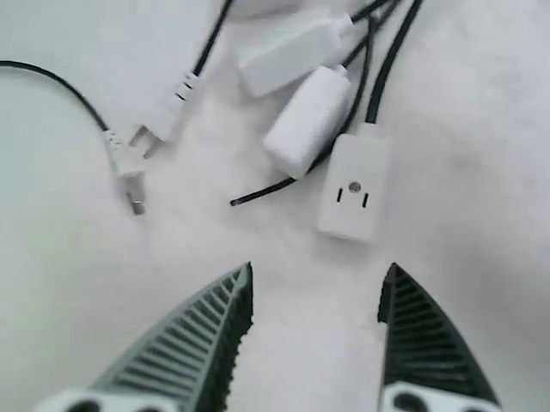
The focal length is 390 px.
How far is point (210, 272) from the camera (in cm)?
21.6
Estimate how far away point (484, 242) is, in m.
0.185
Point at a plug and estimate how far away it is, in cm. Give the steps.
Pixel: (352, 196)
Edge pixels: (345, 237), (366, 123)
Size in the image = sqrt((366 - 345)^2 + (237 - 123)^2) = 116 px
Actual size: about 5.6 cm
Distance from the camera = focal length * actual size / size in the image = 390 * 5.6 / 116 = 18.8 cm
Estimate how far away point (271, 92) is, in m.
0.212
